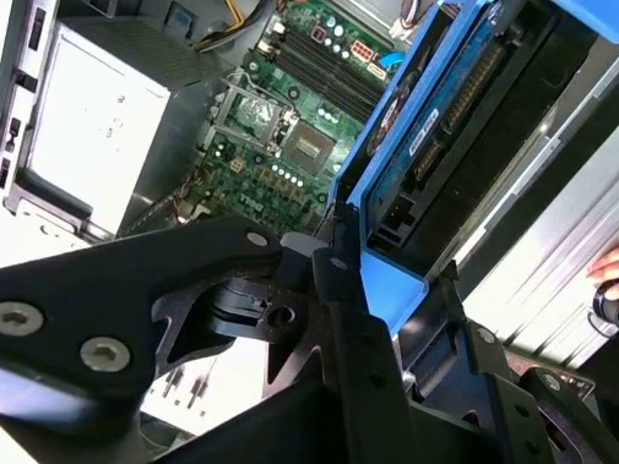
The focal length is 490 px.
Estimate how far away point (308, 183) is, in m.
0.50
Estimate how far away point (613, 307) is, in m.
0.52
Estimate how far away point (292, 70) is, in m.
0.44
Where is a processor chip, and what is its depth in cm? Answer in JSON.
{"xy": [308, 147], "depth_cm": 48.0}
